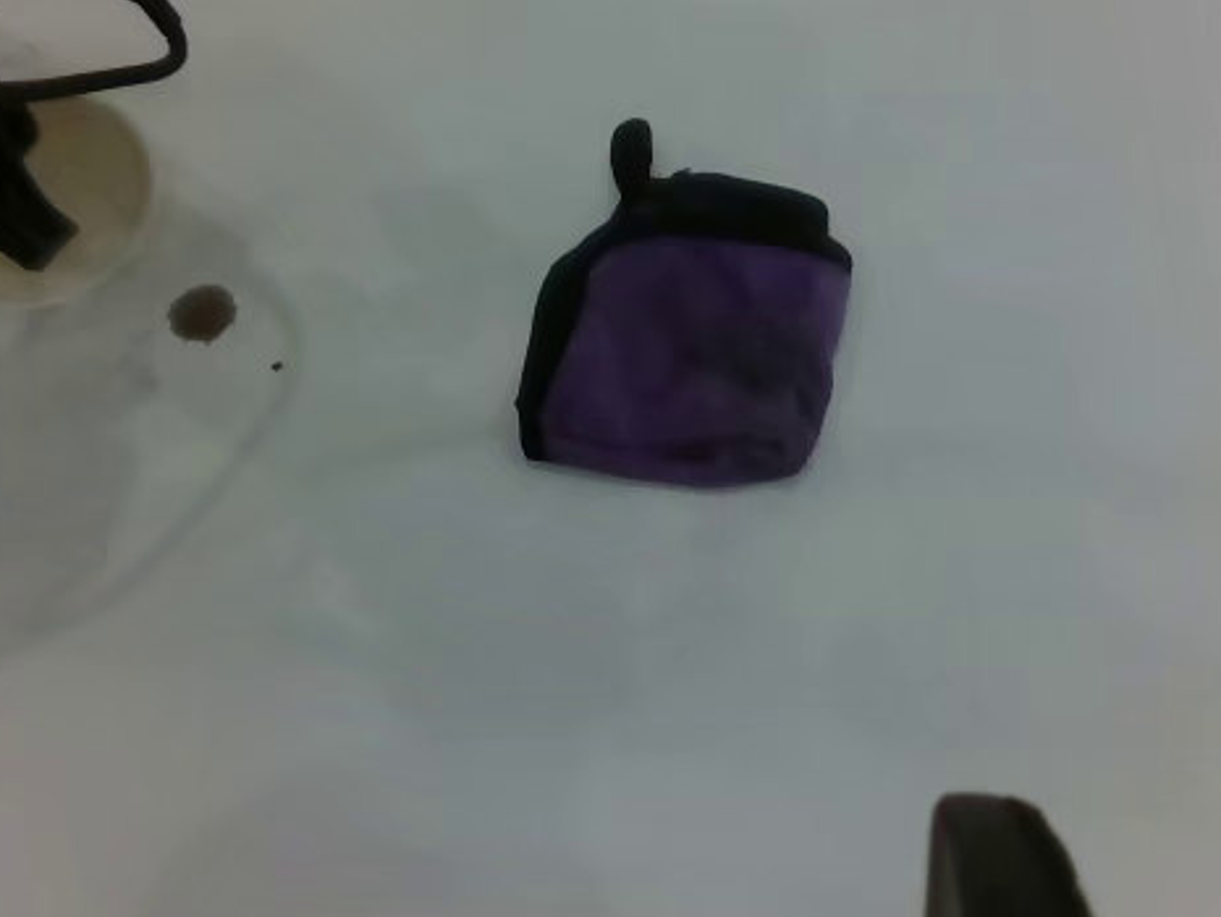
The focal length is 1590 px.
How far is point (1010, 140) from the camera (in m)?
0.611
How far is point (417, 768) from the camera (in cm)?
49.4
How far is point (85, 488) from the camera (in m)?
0.556
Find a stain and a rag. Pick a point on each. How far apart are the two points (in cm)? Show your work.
Stain: pixel (203, 313), depth ≈ 59.3 cm
Rag: pixel (687, 352), depth ≈ 55.0 cm
Offset across the image ≈ 17.8 cm
Depth offset = 59.3 − 55.0 = 4.3 cm
Total distance = √(offset across the image² + depth offset²) = √(17.8² + 4.3²) = 18.3 cm
